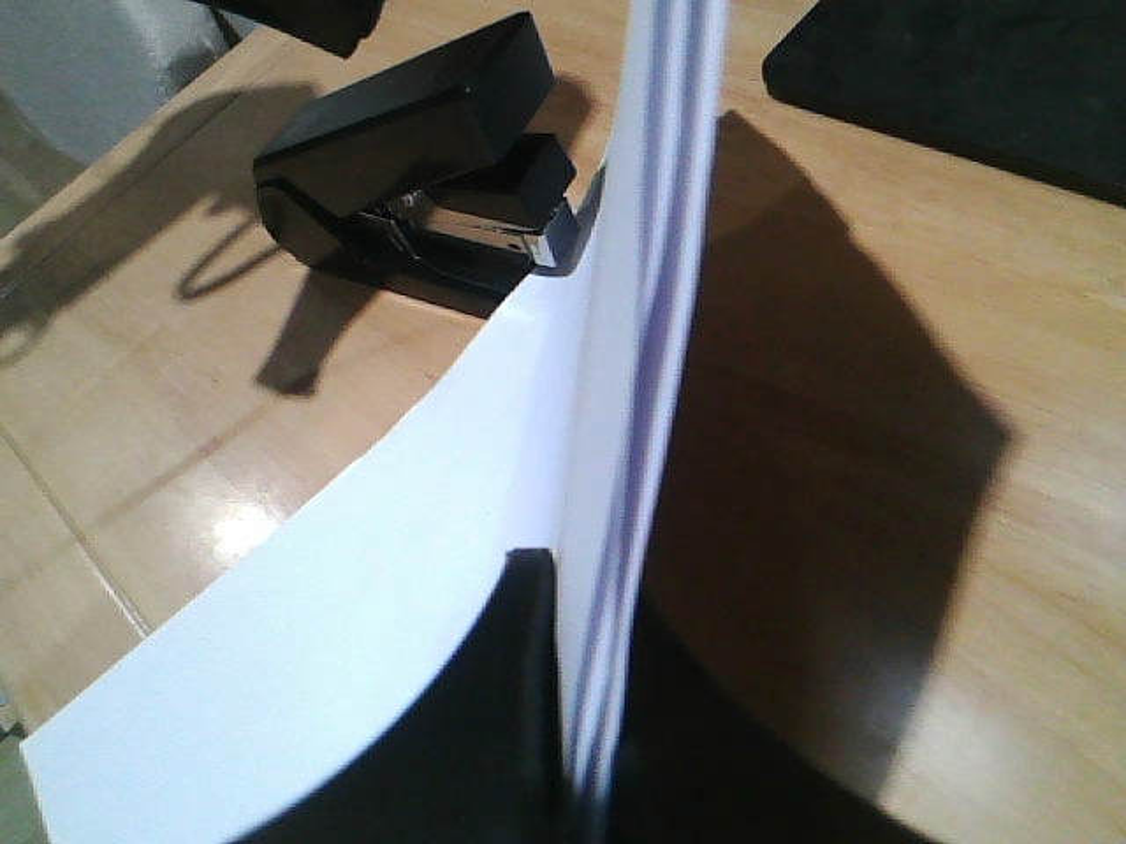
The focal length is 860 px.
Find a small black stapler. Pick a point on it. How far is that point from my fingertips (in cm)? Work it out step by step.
Where the fingertips would meet: at (567, 602), depth ≈ 12.0 cm
Small black stapler: at (409, 183), depth ≈ 23.5 cm
Forward = object depth - fingertip depth = 23.5 - 12.0 = 11.5 cm
Right of the fingertips ≈ -4.3 cm
Down from the fingertips ≈ -8.6 cm
Total distance = √(forward² + right² + down²) = √(11.5² + (-4.3)² + (-8.6)²) = 15.0 cm
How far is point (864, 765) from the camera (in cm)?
18.8
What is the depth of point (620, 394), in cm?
10.5
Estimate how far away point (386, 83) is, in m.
0.23
